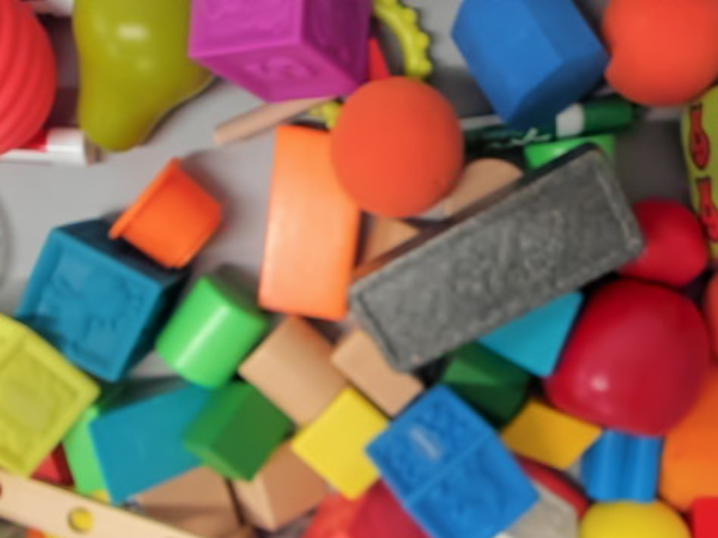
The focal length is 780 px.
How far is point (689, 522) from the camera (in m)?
0.428
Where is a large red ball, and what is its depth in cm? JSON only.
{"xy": [630, 356], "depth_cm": 35.3}
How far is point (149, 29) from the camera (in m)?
0.320
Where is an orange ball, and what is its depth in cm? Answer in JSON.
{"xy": [397, 147], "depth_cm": 31.9}
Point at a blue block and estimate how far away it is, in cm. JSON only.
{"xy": [446, 470], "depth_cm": 34.6}
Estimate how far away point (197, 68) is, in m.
0.343
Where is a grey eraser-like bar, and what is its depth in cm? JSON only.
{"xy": [500, 258], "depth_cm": 33.7}
